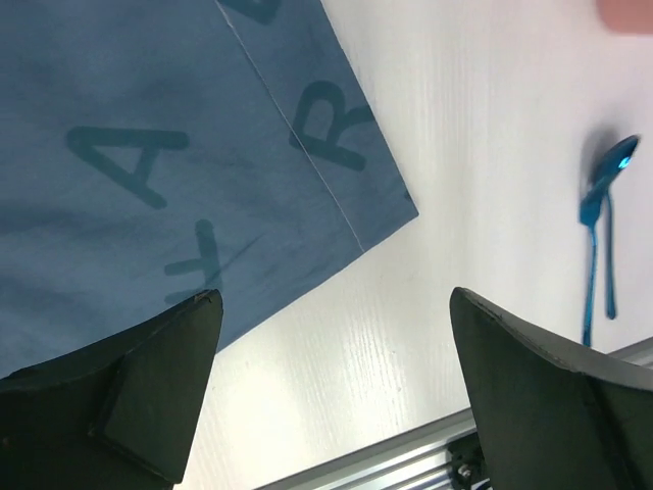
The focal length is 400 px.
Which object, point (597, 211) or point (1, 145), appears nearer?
point (1, 145)

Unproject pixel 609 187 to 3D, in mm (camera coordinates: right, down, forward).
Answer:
(238, -50, 338)

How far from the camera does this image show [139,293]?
25.5cm

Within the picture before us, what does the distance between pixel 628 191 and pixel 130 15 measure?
1.331ft

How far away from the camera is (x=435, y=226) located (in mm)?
305

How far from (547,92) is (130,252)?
1.013 ft

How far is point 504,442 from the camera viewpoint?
0.331 ft

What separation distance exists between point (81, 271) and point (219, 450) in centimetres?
19.0

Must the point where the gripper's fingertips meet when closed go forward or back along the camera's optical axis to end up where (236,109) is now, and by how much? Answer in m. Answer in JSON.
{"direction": "forward", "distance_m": 0.081}

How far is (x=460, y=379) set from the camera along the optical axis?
386 mm

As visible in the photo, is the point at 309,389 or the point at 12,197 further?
the point at 309,389

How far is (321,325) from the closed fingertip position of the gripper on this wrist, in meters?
0.166

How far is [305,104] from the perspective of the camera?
0.793ft

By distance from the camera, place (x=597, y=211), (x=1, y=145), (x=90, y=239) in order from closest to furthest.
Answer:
1. (x=1, y=145)
2. (x=90, y=239)
3. (x=597, y=211)

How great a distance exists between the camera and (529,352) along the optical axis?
3.42 inches

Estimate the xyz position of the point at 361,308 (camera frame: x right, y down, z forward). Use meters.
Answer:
(0.024, 0.050, 0.315)

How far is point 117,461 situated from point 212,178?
0.184 metres

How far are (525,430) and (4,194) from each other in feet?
0.857

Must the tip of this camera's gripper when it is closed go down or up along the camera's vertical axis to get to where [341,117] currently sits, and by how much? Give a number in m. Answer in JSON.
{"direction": "up", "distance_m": 0.100}

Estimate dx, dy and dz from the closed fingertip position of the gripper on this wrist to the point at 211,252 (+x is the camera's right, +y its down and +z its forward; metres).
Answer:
(-0.079, -0.015, 0.109)

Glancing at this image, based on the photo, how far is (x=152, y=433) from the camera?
94 millimetres

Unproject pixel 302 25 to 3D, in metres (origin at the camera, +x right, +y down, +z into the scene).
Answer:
(-0.017, -0.125, 0.225)

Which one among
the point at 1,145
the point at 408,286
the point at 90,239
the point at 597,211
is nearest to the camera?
the point at 1,145

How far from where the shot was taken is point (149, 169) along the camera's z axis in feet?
0.748

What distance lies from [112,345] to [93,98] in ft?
0.563

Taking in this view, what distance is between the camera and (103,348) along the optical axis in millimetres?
89

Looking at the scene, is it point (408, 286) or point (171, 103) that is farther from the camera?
point (408, 286)
